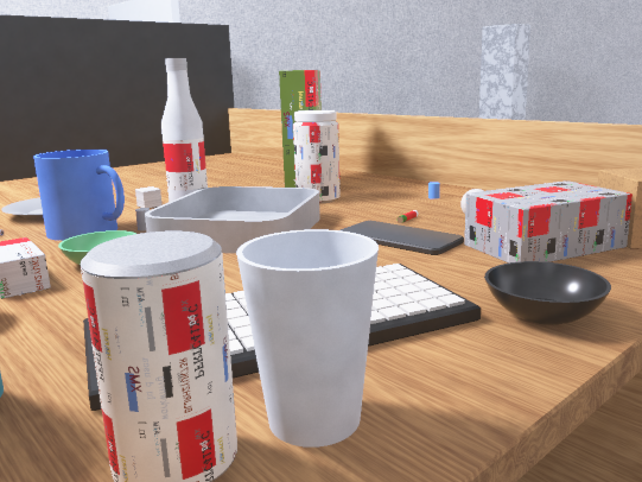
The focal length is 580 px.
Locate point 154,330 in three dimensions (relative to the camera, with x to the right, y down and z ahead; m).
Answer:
(-0.074, 0.040, 0.262)

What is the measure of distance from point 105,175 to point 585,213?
23.71 inches

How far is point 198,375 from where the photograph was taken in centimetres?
27.7

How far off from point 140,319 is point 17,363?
0.235m

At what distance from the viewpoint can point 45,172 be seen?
0.746 meters

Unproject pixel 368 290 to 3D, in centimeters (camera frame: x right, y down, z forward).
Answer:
(2.6, 2.6, 30.9)

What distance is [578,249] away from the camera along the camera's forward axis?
0.628 m

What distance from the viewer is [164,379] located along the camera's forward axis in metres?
0.269

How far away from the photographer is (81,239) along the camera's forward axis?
0.686 m

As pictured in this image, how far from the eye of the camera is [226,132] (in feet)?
5.202

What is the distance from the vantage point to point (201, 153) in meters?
0.874

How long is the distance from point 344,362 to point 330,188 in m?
0.638

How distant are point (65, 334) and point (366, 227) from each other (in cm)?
39.2

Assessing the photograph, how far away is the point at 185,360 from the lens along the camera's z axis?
0.888 ft

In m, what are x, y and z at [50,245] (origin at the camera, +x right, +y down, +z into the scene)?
(-0.347, 0.005, 0.749)

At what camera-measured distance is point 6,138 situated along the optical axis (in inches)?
48.84
